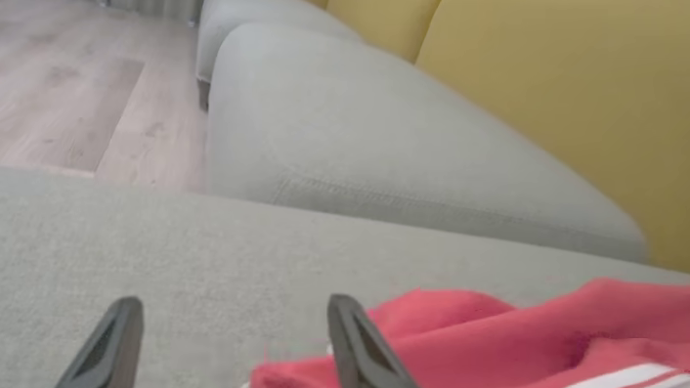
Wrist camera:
What distance is there between the point at (173, 221) and the point at (313, 324)? Give it in inches. Answer: 4.7 inches
Measure how much further back the point at (497, 107) is relative to the point at (56, 218). Give it in inches. Answer: 37.0 inches
how far between the point at (407, 260) and the point at (56, 218)
Give it in inches. Answer: 8.7 inches
Which object has the greater depth, the point at (407, 260) or the point at (409, 26)? Answer: The point at (409, 26)
please estimate depth for the point at (88, 239)
Give it in inches. Answer: 9.4 inches
